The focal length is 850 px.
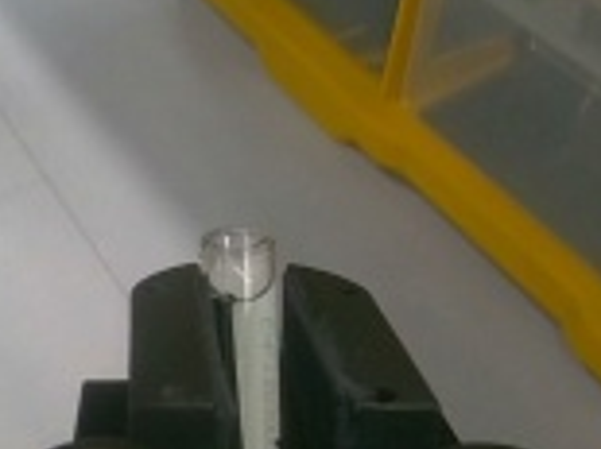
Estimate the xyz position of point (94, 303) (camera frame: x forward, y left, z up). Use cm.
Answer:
(27.3, 6.8, -2.6)

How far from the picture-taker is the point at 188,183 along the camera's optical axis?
0.312m

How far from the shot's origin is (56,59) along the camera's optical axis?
0.351 meters

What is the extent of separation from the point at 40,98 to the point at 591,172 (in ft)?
0.676

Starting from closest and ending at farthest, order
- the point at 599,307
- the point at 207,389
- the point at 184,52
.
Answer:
the point at 207,389 < the point at 599,307 < the point at 184,52

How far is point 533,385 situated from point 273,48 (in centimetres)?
16.3

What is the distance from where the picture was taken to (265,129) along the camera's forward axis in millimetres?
335

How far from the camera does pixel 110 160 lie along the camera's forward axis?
1.039 ft

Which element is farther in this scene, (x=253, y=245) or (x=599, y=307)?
(x=599, y=307)

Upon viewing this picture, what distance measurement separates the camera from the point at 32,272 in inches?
10.96

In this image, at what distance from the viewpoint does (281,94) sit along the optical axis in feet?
1.144

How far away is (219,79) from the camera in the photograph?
1.154 ft

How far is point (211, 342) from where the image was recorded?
3.36 inches

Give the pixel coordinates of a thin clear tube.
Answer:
(250, 416)

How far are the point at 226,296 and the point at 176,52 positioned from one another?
285mm

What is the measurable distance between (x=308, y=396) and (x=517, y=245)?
0.656ft

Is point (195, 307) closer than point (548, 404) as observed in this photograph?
Yes

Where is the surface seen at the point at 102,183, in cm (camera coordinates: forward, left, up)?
(30.8, 7.4, 1.5)
